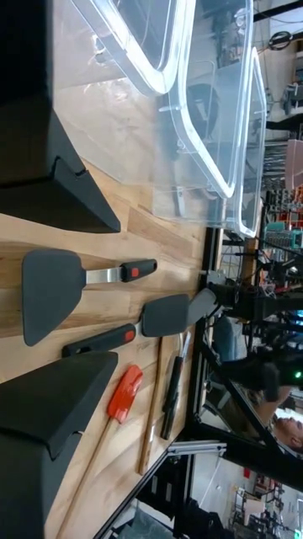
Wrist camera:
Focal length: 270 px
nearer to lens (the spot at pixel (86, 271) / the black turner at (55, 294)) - the black turner at (55, 294)
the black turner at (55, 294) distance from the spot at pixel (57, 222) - 188mm
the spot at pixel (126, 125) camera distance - 236mm
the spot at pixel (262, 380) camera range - 446mm
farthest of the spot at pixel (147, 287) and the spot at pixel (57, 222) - the spot at pixel (147, 287)
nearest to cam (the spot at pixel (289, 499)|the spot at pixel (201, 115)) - the spot at pixel (201, 115)
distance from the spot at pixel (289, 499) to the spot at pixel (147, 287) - 4701mm
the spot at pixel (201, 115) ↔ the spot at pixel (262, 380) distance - 422mm
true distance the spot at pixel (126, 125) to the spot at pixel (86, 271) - 171mm
